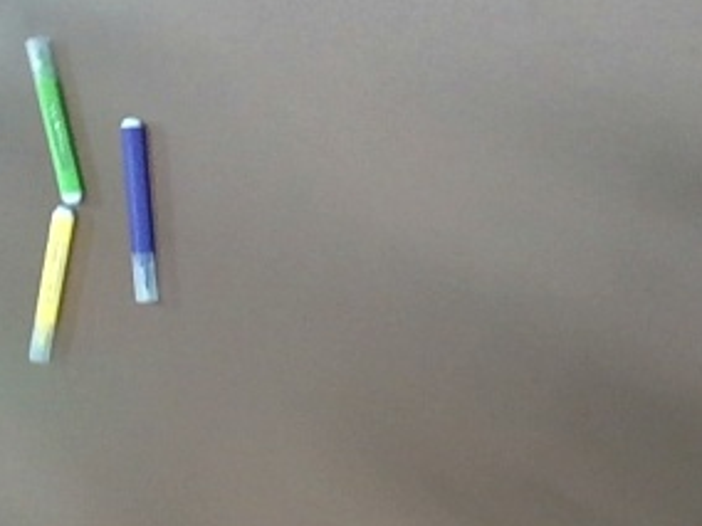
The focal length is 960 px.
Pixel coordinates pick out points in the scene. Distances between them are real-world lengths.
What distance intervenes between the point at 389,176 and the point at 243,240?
0.438ft

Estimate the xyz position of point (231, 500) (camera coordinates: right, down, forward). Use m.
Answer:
(-0.083, 0.169, 0.696)

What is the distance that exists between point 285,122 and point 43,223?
28.0 centimetres

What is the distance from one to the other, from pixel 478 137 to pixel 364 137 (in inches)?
3.30

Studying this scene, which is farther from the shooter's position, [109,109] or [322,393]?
[109,109]

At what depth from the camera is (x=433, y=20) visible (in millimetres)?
556

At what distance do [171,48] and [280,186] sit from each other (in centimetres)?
14.2

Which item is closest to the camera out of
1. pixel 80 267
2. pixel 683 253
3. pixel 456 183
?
pixel 683 253

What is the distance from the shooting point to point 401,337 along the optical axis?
0.586 metres

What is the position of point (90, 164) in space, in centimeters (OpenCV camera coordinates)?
(-19.7, -7.5, 77.5)

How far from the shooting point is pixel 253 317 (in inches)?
26.30

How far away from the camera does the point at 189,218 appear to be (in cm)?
70.5

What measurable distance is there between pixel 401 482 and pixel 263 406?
12.4 cm

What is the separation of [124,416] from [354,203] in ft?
0.944

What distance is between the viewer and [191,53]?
0.692 metres

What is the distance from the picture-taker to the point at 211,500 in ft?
2.328

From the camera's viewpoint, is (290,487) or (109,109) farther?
(109,109)

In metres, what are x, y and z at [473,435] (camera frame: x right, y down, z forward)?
(0.072, 0.102, 0.555)

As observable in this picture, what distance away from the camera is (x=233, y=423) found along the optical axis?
2.258 feet

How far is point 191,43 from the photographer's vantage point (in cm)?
69.1

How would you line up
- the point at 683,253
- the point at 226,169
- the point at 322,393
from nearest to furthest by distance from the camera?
the point at 683,253 → the point at 322,393 → the point at 226,169

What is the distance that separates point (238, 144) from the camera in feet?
2.191

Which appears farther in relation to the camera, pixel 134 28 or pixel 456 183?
pixel 134 28
